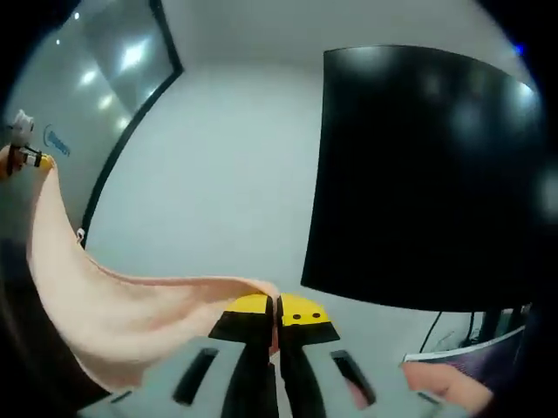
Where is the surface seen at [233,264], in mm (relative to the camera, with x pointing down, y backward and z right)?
(220, -690, -179)

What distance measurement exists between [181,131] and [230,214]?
22.52 inches

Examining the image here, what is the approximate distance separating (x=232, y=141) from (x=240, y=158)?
0.11 m

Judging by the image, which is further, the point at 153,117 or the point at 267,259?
the point at 153,117

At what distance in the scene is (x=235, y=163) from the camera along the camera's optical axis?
0.81m

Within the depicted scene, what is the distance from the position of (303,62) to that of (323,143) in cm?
132.4

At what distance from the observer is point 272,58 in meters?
1.06

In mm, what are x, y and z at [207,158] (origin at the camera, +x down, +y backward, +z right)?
(-242, -813, -338)

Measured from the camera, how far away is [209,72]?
1.02 metres

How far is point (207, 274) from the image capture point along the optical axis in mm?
673

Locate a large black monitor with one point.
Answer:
(419,173)

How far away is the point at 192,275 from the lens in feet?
2.19

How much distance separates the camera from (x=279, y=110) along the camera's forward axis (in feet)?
3.01

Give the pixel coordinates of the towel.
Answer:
(95, 322)

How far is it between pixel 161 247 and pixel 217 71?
122.3 cm

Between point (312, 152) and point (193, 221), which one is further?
point (312, 152)

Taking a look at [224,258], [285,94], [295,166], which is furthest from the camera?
[285,94]

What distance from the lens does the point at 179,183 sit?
77.3 cm

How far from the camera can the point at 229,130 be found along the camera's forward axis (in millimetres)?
862
